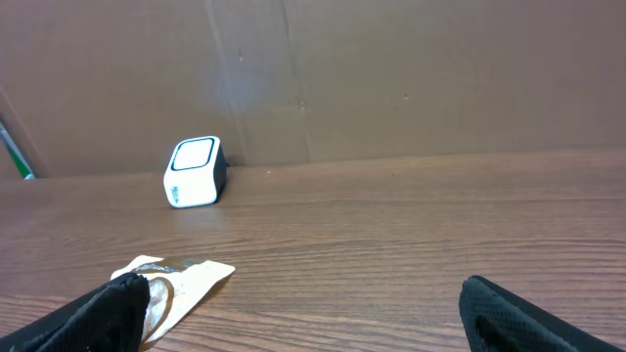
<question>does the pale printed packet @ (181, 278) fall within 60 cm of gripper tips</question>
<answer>yes</answer>
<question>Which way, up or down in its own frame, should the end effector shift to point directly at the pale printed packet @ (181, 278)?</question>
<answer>down</answer>
